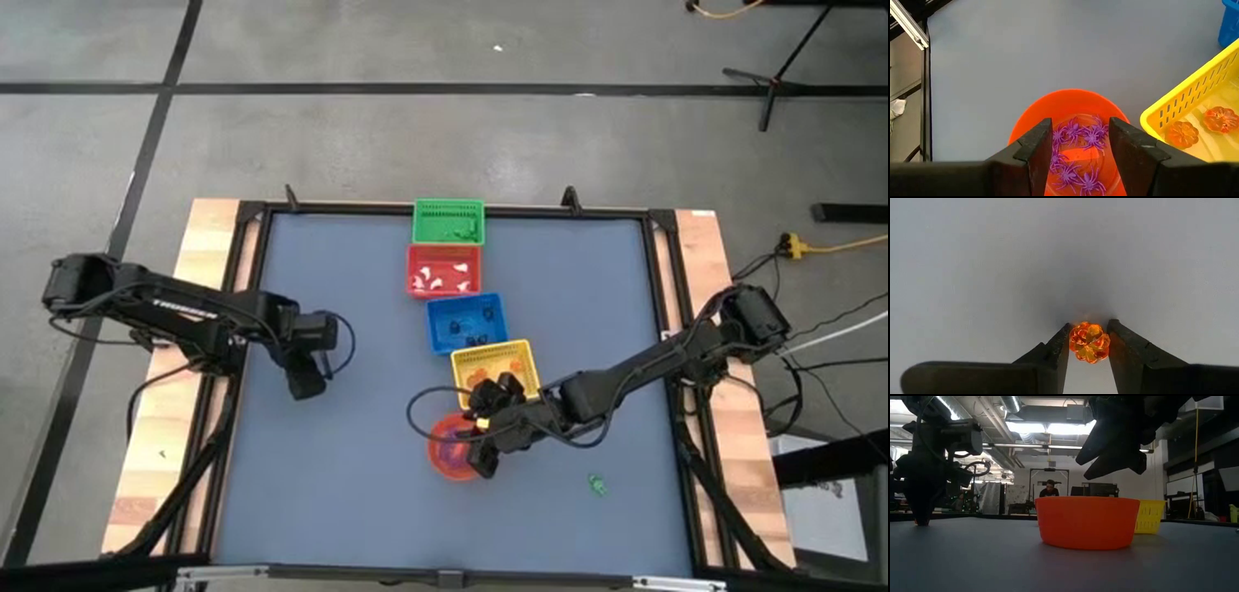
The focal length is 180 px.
Please check if the fingers are aligned to the round red-orange bowl seen at (1027, 122) within 0.024 metres. Return a boolean.
False
Please check if the fingers are aligned to the yellow basket seen at (1195, 98) within 0.049 metres. Return a boolean.
False
Looking at this photo, what's the depth of the yellow basket seen at (1195, 98), in m? Leave out the unit.
0.157
